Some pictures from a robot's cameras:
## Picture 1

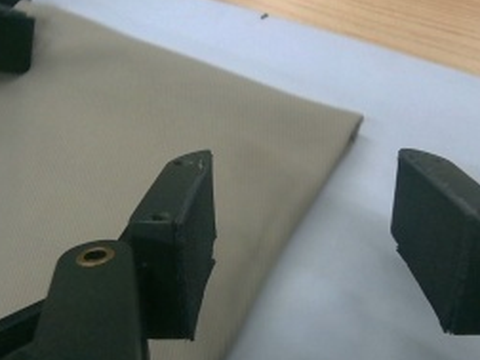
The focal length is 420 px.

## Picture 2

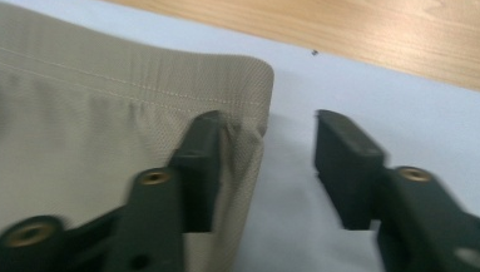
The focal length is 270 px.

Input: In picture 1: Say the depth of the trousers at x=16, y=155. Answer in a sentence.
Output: The trousers at x=16, y=155 appear at a camera distance of 166 mm.
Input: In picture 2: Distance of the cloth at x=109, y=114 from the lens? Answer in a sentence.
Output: The picture puts the cloth at x=109, y=114 at a depth of 133 mm.
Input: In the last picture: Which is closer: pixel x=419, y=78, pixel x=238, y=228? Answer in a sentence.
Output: Pixel x=419, y=78 and pixel x=238, y=228 differ in depth, and the closer of them is pixel x=238, y=228.
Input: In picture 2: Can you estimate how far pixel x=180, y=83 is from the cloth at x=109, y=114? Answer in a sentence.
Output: The distance of the cloth at x=109, y=114 from pixel x=180, y=83 is about 37 mm.
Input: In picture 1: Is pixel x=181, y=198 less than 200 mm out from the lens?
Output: yes
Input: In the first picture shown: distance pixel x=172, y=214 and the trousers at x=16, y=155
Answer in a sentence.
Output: Measured point to point, pixel x=172, y=214 and the trousers at x=16, y=155 are 116 mm apart.
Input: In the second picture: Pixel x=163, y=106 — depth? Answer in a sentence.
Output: In camera coordinates, pixel x=163, y=106 has a depth of 130 mm.
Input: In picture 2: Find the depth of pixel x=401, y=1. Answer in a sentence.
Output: The camera sees pixel x=401, y=1 at a depth of 181 mm.
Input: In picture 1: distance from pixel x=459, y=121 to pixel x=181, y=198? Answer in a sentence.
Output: Pixel x=459, y=121 and pixel x=181, y=198 sit about 101 mm from each other.
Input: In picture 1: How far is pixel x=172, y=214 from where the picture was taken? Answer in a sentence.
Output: In camera coordinates, pixel x=172, y=214 has a depth of 77 mm.
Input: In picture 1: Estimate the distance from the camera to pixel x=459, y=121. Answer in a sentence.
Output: Along the camera's viewing axis, pixel x=459, y=121 is 132 mm out.
